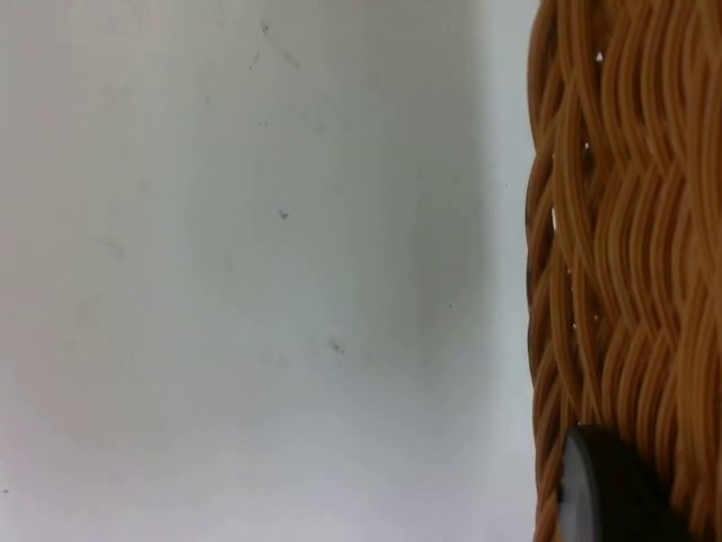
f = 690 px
* **3D dist point (51, 57) to point (397, 418):** 20 centimeters
* **camera range to point (32, 104):** 23 centimeters
* **sensor-to-point (333, 102) distance:** 29 centimeters
* **farther of point (51, 57) and point (397, 418):** point (397, 418)
